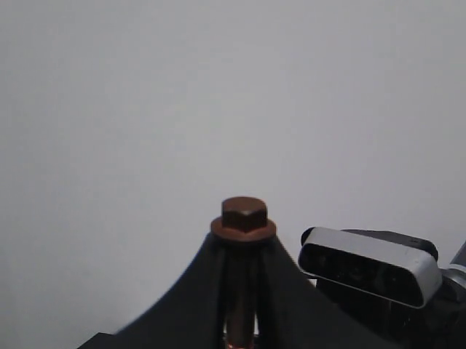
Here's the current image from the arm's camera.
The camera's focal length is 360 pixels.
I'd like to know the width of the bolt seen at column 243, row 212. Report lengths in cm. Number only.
1.3

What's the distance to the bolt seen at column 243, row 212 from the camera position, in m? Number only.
0.102

